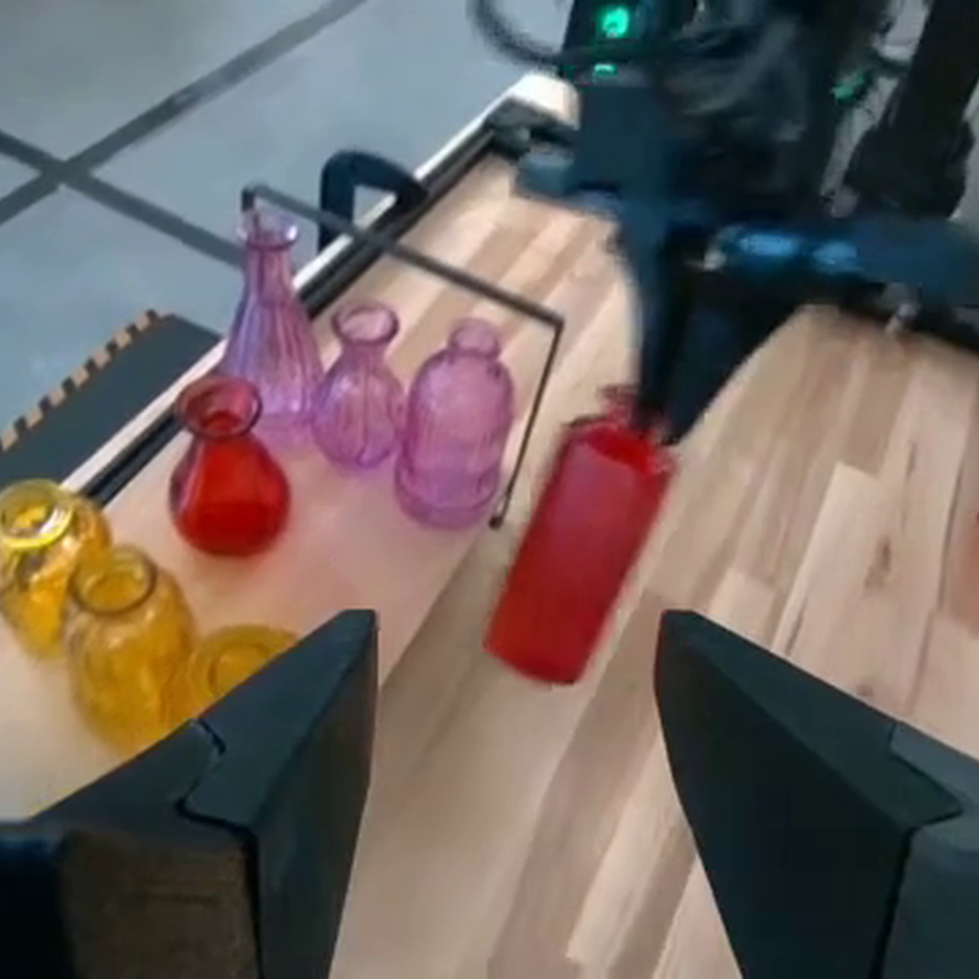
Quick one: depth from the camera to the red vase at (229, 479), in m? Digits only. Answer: 0.465
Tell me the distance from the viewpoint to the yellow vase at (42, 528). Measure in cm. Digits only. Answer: 39.4
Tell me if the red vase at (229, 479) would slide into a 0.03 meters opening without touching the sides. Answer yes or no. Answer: no
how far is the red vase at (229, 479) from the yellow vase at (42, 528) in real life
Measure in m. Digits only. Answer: 0.100
